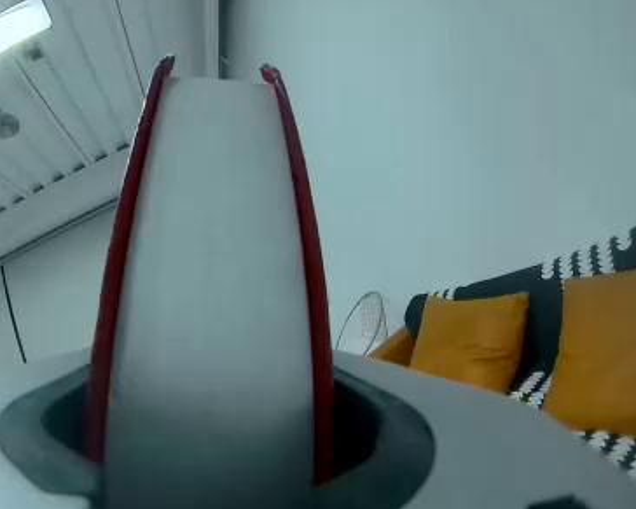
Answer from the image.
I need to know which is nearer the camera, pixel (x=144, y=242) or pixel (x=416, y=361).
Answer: pixel (x=144, y=242)
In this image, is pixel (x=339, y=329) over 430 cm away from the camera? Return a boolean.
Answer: false
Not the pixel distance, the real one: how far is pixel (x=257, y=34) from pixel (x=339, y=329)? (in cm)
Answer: 211.7 cm
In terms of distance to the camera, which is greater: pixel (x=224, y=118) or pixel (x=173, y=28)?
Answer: pixel (x=173, y=28)
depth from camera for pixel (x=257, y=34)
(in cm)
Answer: 118.8 cm
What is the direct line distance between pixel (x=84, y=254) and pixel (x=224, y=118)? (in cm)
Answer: 240.6 cm
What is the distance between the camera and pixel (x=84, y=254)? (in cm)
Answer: 162.6 cm
